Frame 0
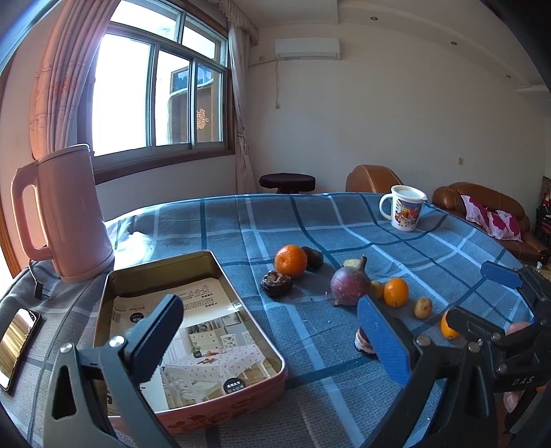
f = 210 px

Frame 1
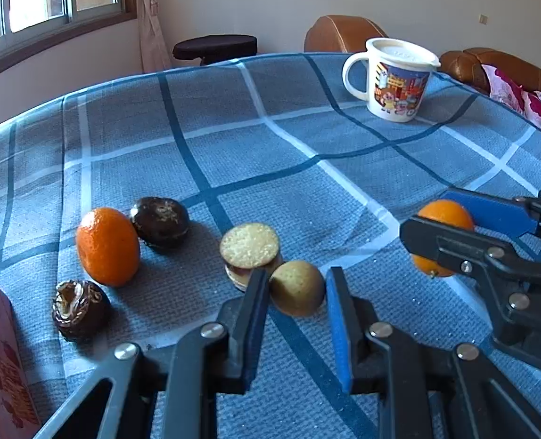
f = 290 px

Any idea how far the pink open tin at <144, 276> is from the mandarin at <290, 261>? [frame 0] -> 200 mm
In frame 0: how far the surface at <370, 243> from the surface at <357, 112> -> 2334 mm
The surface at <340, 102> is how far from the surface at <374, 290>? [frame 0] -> 2518 mm
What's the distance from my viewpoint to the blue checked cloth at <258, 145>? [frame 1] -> 287 mm
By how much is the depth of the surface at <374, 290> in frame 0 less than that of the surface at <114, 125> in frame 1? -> 38 mm
